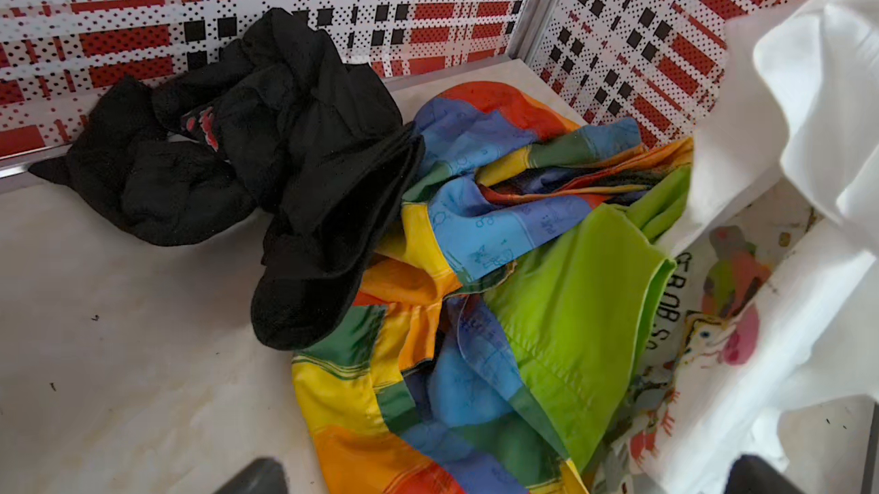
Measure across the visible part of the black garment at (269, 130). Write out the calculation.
Actual size ≈ 19.5 cm
Edge pixels: (185, 244), (333, 44)
Size in the image = √((333 − 185)² + (244 − 44)²) = 249 px
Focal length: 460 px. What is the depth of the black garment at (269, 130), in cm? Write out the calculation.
Distance = focal length × actual size ÷ size in the image = 460 × 19.5 ÷ 249 = 36.0 cm
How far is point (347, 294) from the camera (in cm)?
31.1
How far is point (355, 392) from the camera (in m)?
0.328
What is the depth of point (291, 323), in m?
0.305
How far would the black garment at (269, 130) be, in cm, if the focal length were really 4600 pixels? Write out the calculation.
Distance = focal length × actual size ÷ size in the image = 4600 × 19.5 ÷ 249 = 360.2 cm
